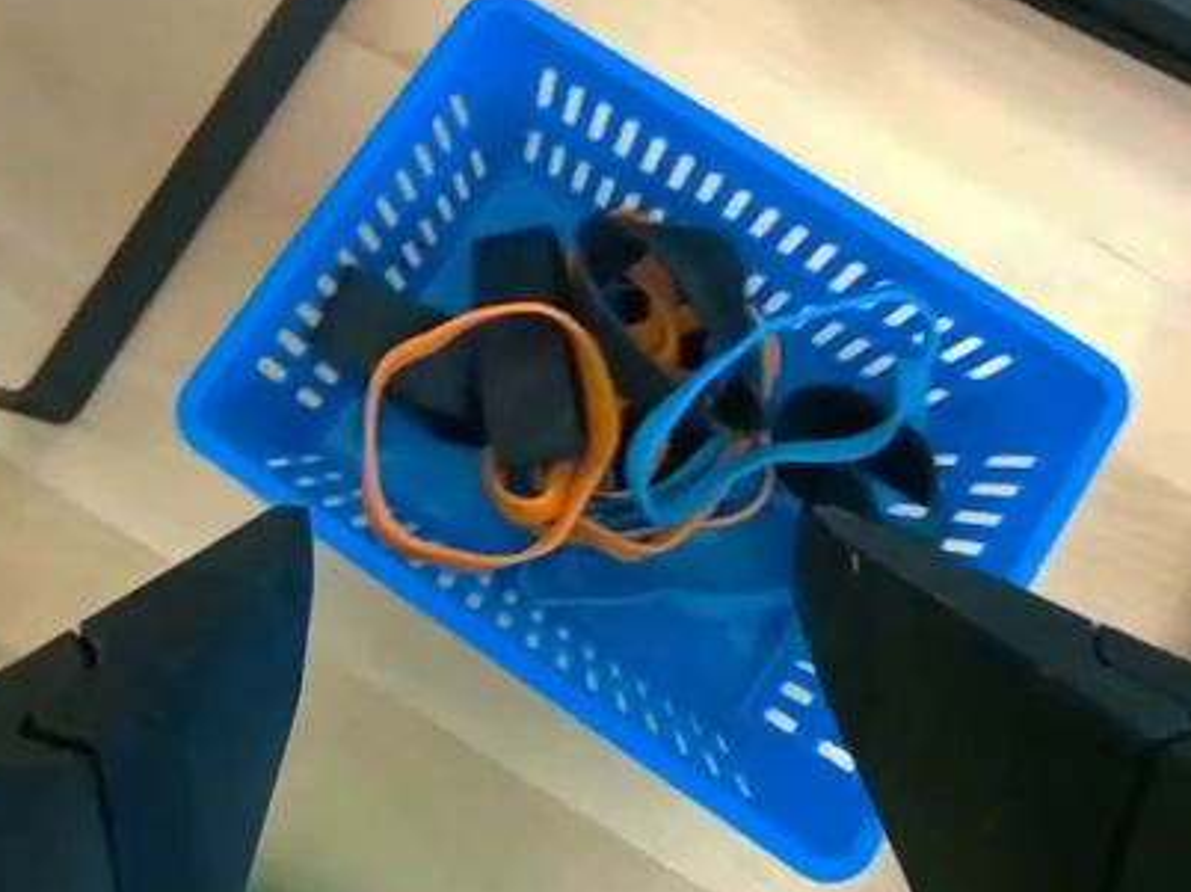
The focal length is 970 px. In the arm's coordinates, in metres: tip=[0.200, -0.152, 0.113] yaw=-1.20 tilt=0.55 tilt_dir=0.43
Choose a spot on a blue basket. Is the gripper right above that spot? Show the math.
Blue basket: pixel (674, 585)
Spot straight below the gripper: (543, 561)
Offset right in the image: about 0.031 m
Offset up in the image: about -0.005 m
Image right, in the arm's axes = (cos(yaw), sin(yaw)) = (cos(-1.20), sin(-1.20)) = (0.362, -0.932)
Image up, in the arm's axes = (-sin(yaw), cos(yaw)) = (0.932, 0.362)
Move = offset right * image right + offset up * image up = 0.031 * (0.362, -0.932) + (-0.005) * (0.932, 0.362) = (0.007, -0.031) m
New position = tip + move = (0.200, -0.152) + (0.007, -0.031) = (0.207, -0.183) m
Length of the move = sqrt(0.007^2 + (-0.031)^2) = 0.032 m
Lined up (within 0.02 m)? 0.032 >= 0.02, so no
